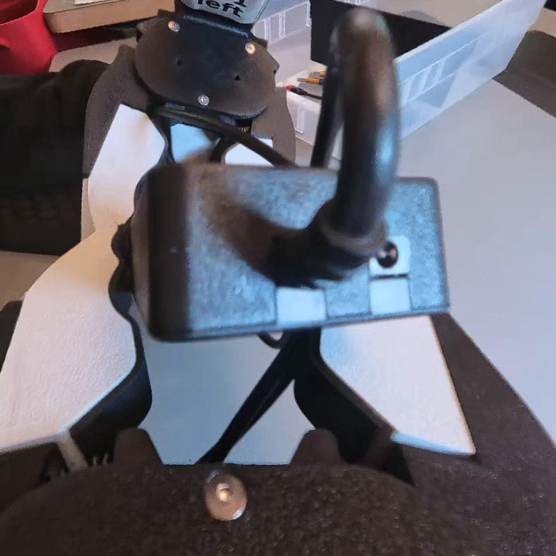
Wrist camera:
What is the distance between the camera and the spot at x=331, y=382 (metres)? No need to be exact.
0.07 m.
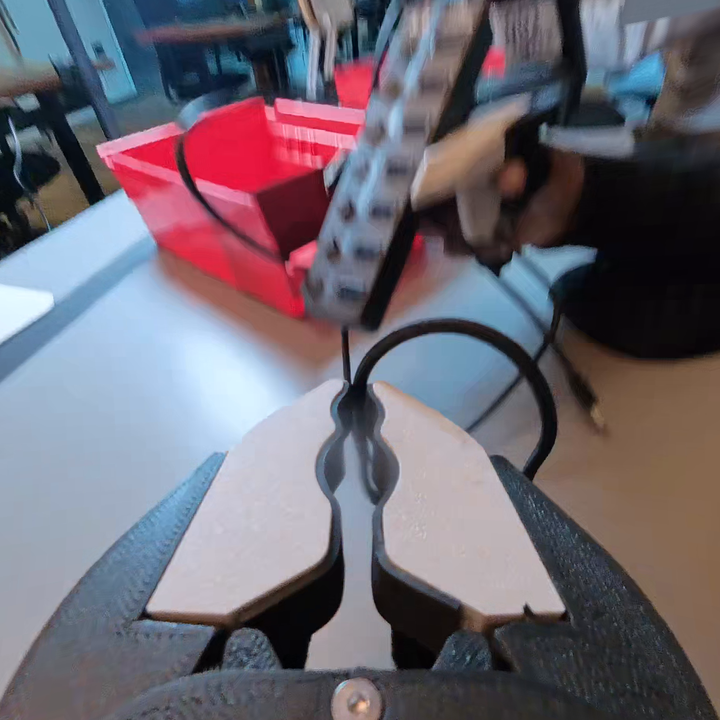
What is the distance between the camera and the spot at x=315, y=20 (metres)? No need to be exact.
0.99 m.
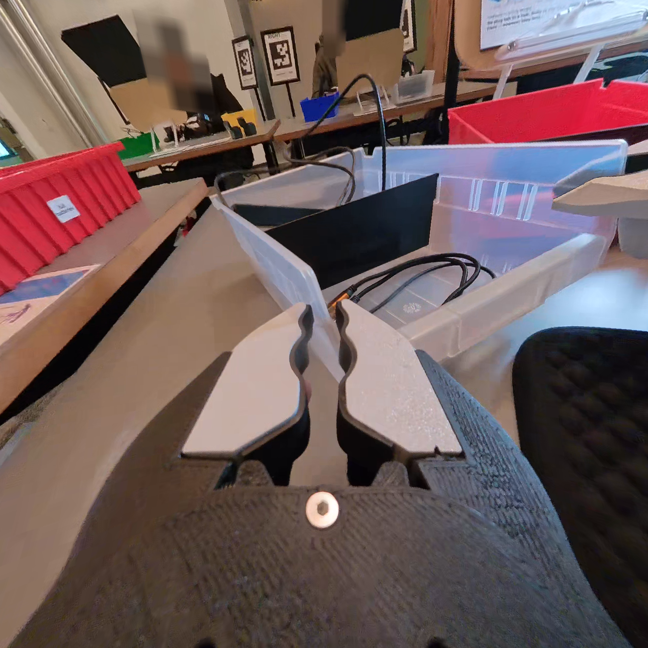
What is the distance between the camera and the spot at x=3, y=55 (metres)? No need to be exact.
3.19 m.
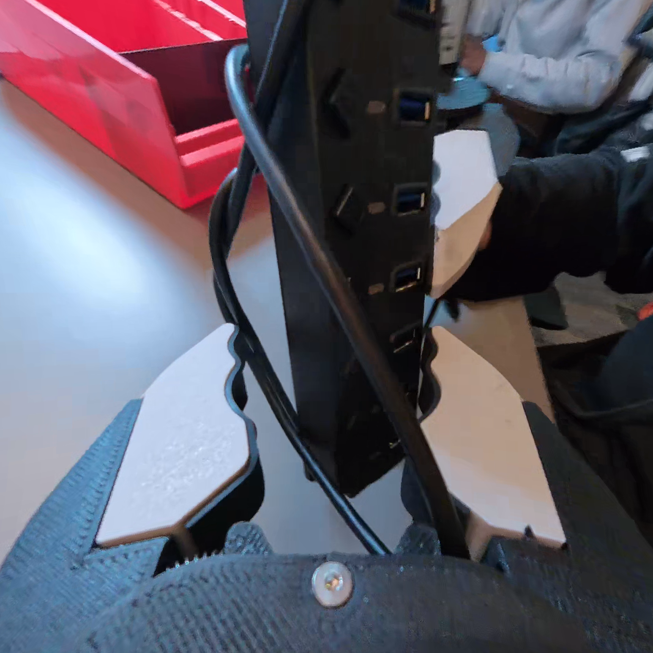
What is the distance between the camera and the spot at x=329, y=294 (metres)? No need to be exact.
0.07 m.
